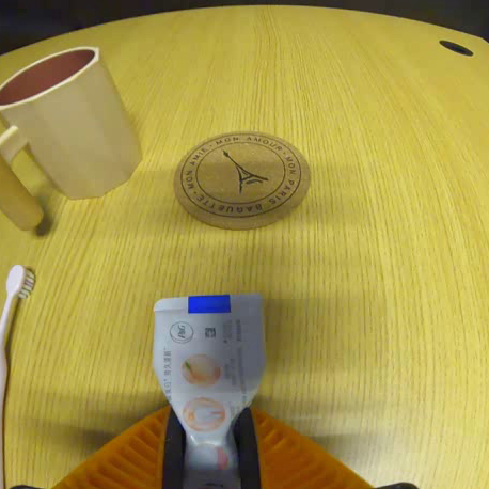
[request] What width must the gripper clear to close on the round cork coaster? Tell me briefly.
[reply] Roughly 95 mm.
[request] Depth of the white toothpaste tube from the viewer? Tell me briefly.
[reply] About 136 mm.
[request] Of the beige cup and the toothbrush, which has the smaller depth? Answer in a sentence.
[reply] It's the beige cup.
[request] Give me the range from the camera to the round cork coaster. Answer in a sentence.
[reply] It's roughly 229 mm from the lens.
